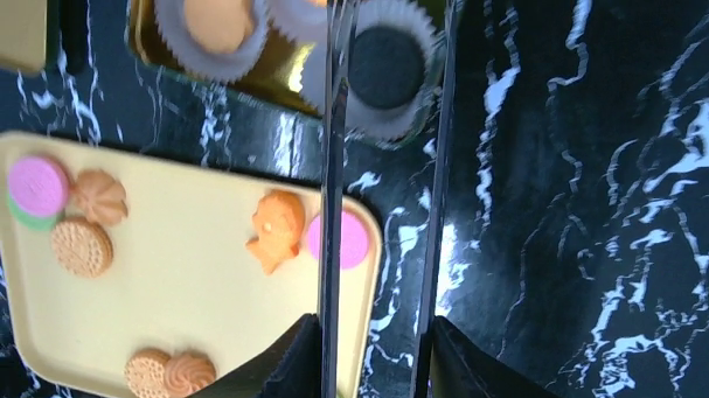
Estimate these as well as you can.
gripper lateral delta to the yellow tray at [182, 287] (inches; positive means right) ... -6
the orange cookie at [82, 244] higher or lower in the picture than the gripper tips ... higher
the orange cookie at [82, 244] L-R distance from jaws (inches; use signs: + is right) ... -9
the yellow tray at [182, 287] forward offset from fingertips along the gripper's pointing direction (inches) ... 5
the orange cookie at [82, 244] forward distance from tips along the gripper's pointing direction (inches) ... 6
